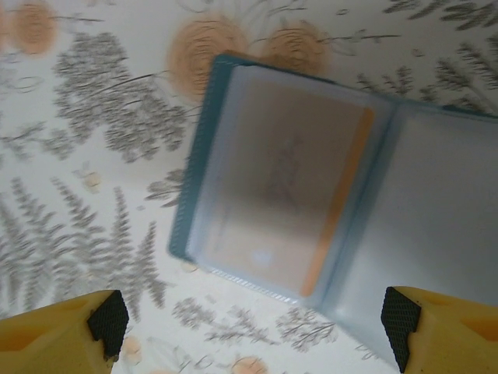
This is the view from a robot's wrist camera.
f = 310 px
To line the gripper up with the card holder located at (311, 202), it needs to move 0.025m to the right.
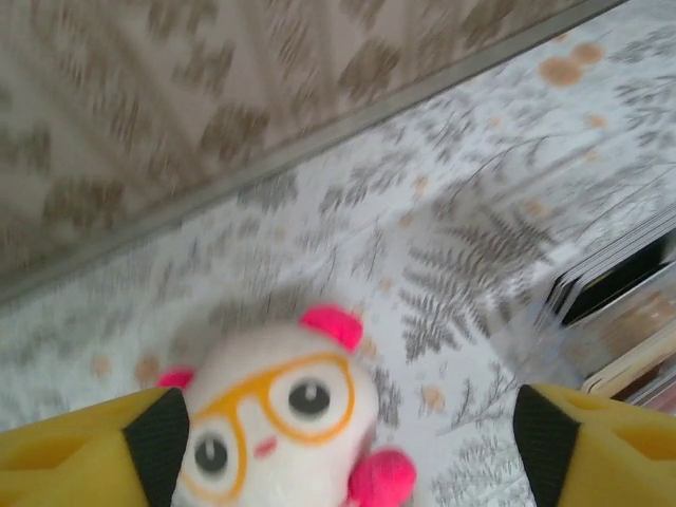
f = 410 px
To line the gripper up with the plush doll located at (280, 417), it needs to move 0.033m to the left.
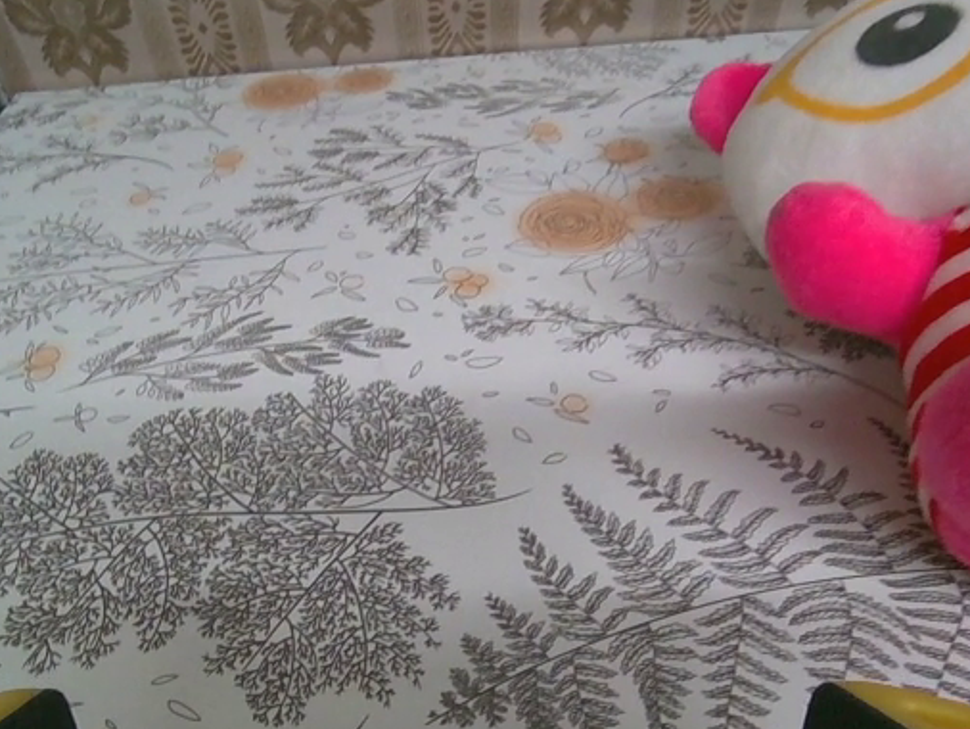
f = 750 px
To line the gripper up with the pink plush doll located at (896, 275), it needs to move 0.106m to the right.
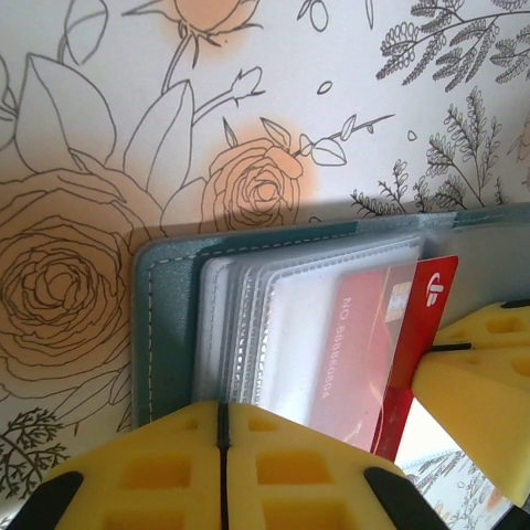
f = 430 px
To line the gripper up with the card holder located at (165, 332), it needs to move 0.012m to the left.
